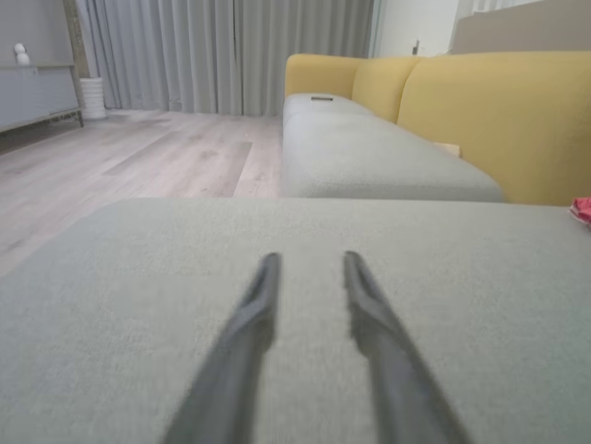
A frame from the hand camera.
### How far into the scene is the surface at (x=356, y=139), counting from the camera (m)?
0.996

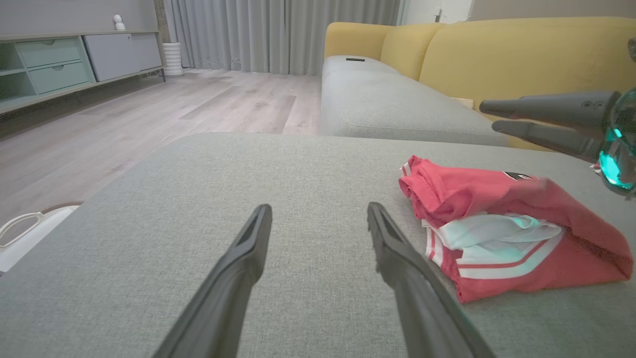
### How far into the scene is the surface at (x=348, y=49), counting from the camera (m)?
2.671

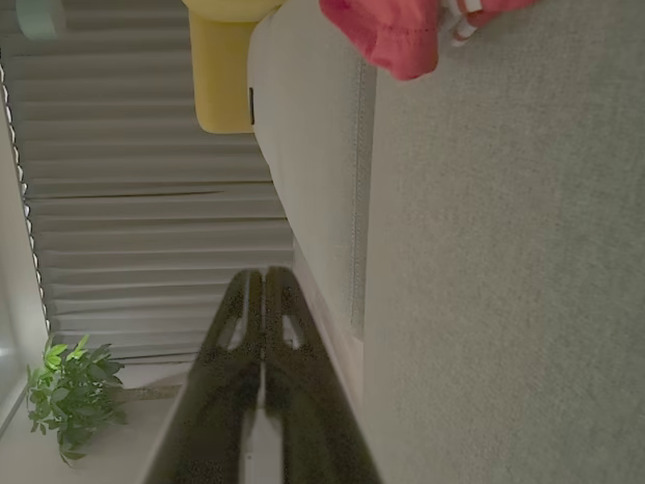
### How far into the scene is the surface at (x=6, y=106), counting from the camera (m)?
3.416

